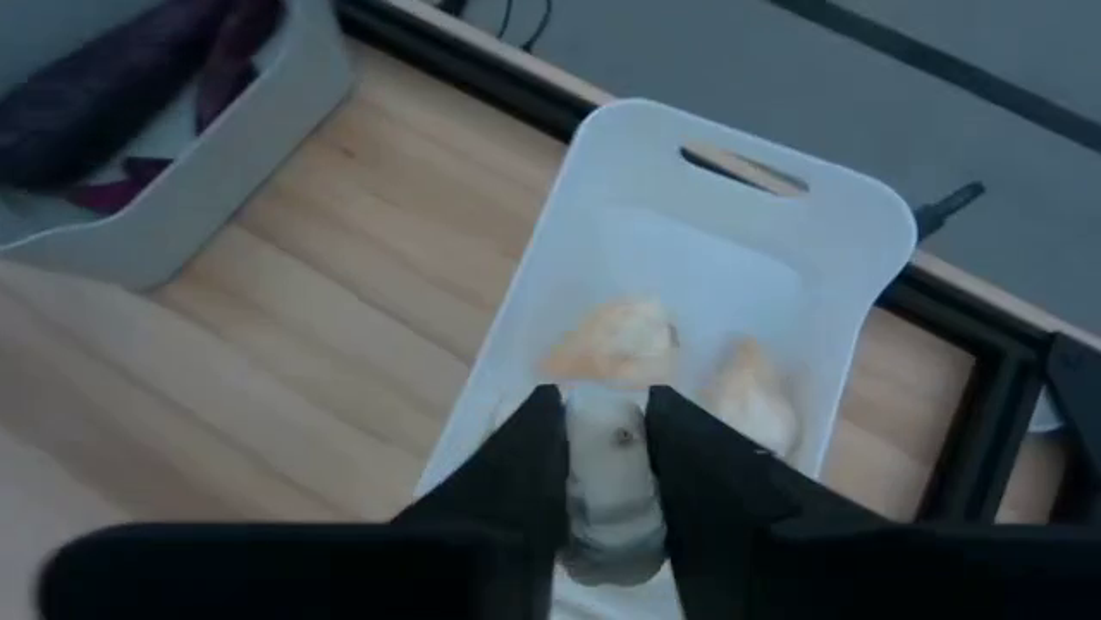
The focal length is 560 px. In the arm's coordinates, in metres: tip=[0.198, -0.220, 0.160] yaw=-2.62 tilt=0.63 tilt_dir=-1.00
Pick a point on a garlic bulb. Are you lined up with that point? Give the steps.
Garlic bulb: at (606, 500)
Spot straight below the gripper: (610, 409)
Error right in the image ≈ -0.002 m
Error up in the image ≈ -0.016 m
Image right, in the arm's axes = (cos(yaw), sin(yaw)) = (cos(-2.62), sin(-2.62)) = (-0.867, -0.498)
Image up, in the arm's axes = (-sin(yaw), cos(yaw)) = (0.498, -0.867)
Move = error right × image right + error up × image up = -0.002 × (-0.867, -0.498) + (-0.016) × (0.498, -0.867) = (-0.006, 0.015) m
New position = tip + move = (0.198, -0.220) + (-0.006, 0.015) = (0.192, -0.205) m
Distance to move = √((-0.006)² + 0.015²) = 0.016 m
Lined up (within 0.02 m)? 0.016 < 0.02, so yes
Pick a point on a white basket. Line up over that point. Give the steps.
White basket: at (861, 224)
Spot straight below the gripper: (610, 409)
Error right in the image ≈ 0.111 m
Error up in the image ≈ 0.086 m
Image right, in the arm's axes = (cos(yaw), sin(yaw)) = (cos(-2.62), sin(-2.62)) = (-0.867, -0.498)
Image up, in the arm's axes = (-sin(yaw), cos(yaw)) = (0.498, -0.867)
Move = error right × image right + error up × image up = 0.111 × (-0.867, -0.498) + 0.086 × (0.498, -0.867) = (-0.053, -0.130) m
New position = tip + move = (0.198, -0.220) + (-0.053, -0.130) = (0.145, -0.350) m
Distance to move = √((-0.053)² + (-0.130)²) = 0.140 m
Lined up before moving (within 0.02 m)? 0.140 ≥ 0.02, so no
